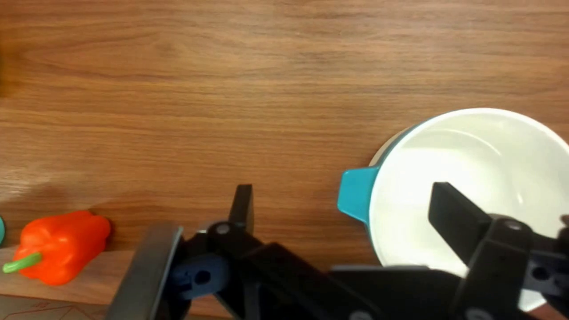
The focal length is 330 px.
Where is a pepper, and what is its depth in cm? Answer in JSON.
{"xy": [67, 245], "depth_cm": 23.6}
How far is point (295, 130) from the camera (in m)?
0.272
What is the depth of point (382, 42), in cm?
26.1
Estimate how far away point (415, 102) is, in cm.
26.2
